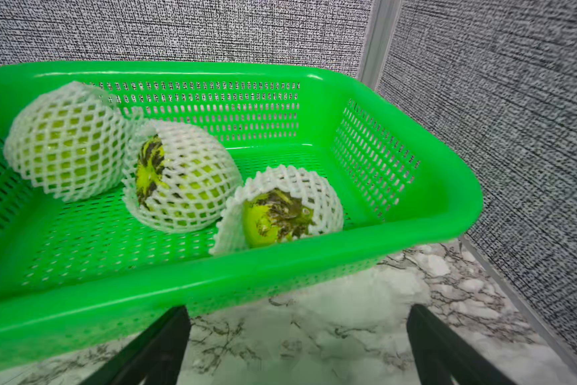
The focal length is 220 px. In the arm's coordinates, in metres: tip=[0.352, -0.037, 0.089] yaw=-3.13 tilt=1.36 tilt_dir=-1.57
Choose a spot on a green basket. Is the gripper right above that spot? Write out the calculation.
Green basket: pixel (89, 273)
Going straight down, the gripper lands at: (292, 380)
Gap right in the picture ~ -0.161 m
Gap up in the picture ~ 0.053 m
Picture right, in the arm's axes = (cos(yaw), sin(yaw)) = (cos(-3.13), sin(-3.13)) = (-1.000, -0.012)
Picture up, in the arm's axes = (-sin(yaw), cos(yaw)) = (0.012, -1.000)
Move = gap right * picture right + gap up * picture up = -0.161 * (-1.000, -0.012) + 0.053 * (0.012, -1.000) = (0.162, -0.051) m
Target = tip + move = (0.352, -0.037) + (0.162, -0.051) = (0.514, -0.088) m
Length of the move = sqrt(0.162**2 + (-0.051)**2) = 0.170 m
Lined up (within 0.02 m)? 0.170 >= 0.02, so no
